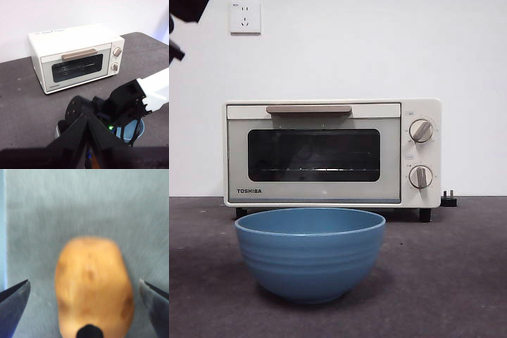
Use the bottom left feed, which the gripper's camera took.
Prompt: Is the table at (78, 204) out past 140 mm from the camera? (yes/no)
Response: Yes

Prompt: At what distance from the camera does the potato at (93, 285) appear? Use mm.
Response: Approximately 109 mm

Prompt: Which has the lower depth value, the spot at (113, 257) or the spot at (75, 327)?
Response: The spot at (75, 327)

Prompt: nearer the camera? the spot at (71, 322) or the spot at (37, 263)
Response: The spot at (71, 322)

